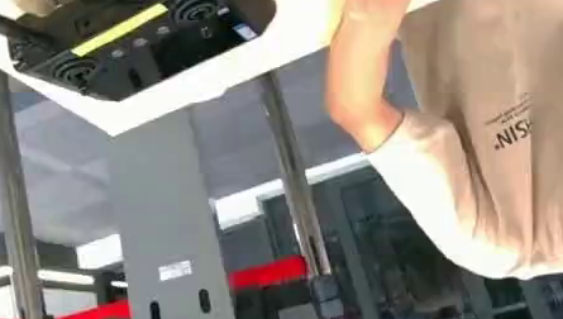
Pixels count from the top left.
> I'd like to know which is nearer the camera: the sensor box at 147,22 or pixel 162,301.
sensor box at 147,22
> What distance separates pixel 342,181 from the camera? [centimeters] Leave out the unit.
384
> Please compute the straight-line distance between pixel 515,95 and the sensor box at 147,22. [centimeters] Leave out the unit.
56
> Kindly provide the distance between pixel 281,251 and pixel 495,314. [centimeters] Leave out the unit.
131
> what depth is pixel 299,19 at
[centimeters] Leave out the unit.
56
